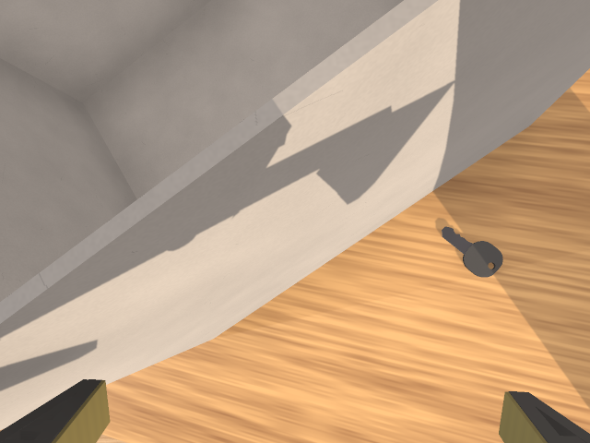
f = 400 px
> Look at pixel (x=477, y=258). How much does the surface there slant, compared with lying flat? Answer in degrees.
approx. 0°
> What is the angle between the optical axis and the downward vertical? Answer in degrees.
approx. 14°
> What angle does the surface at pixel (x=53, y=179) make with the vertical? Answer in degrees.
approx. 0°
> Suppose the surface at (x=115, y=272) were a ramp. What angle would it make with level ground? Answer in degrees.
approx. 90°
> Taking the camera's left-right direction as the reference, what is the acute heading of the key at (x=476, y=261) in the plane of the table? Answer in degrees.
approx. 41°
